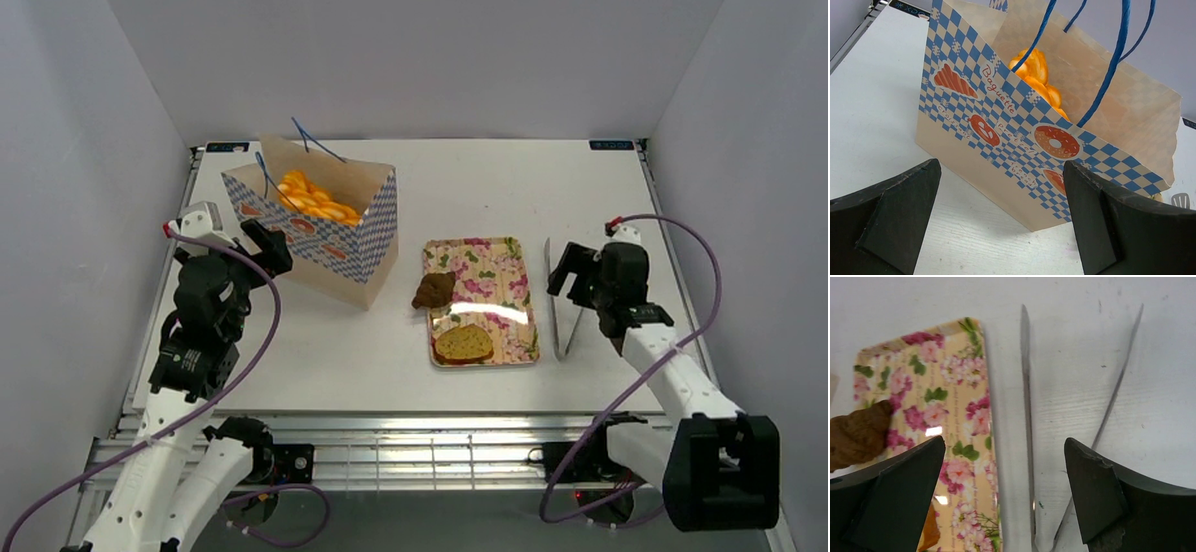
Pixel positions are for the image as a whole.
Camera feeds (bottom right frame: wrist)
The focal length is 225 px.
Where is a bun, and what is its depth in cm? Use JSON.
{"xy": [858, 434], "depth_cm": 27.8}
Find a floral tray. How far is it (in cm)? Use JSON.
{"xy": [945, 404], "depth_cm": 29.3}
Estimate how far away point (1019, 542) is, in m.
0.251
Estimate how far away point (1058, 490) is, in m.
0.244
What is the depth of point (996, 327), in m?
0.287
